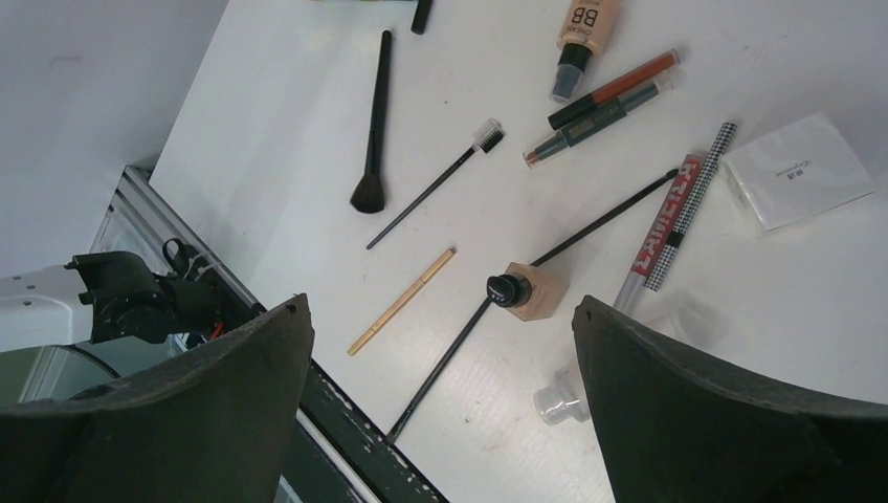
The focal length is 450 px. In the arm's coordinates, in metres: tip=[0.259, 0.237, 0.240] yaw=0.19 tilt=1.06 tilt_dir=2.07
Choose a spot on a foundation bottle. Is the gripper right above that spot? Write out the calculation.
Foundation bottle: at (526, 290)
Going straight down, the gripper lands at: (588, 296)
Offset right in the picture ~ -0.024 m
Offset up in the picture ~ 0.005 m
Picture right, in the arm's axes = (cos(yaw), sin(yaw)) = (cos(0.19), sin(0.19)) = (0.982, 0.189)
Picture up, in the arm's axes = (-sin(yaw), cos(yaw)) = (-0.189, 0.982)
Move = offset right * picture right + offset up * picture up = -0.024 * (0.982, 0.189) + 0.005 * (-0.189, 0.982) = (-0.025, 0.000) m
New position = tip + move = (0.259, 0.237) + (-0.025, 0.000) = (0.234, 0.237) m
Length of the move = sqrt((-0.025)**2 + 0.000**2) = 0.025 m
Lined up (within 0.02 m)? 0.025 >= 0.02, so no
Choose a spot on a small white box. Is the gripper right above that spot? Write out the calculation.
Small white box: at (800, 175)
Going straight down, the gripper lands at: (588, 296)
Offset right in the picture ~ 0.130 m
Offset up in the picture ~ 0.070 m
Picture right, in the arm's axes = (cos(yaw), sin(yaw)) = (cos(0.19), sin(0.19)) = (0.982, 0.189)
Picture up, in the arm's axes = (-sin(yaw), cos(yaw)) = (-0.189, 0.982)
Move = offset right * picture right + offset up * picture up = 0.130 * (0.982, 0.189) + 0.070 * (-0.189, 0.982) = (0.114, 0.093) m
New position = tip + move = (0.259, 0.237) + (0.114, 0.093) = (0.373, 0.330) m
Length of the move = sqrt(0.114**2 + 0.093**2) = 0.147 m
Lined up (within 0.02 m)? 0.147 >= 0.02, so no
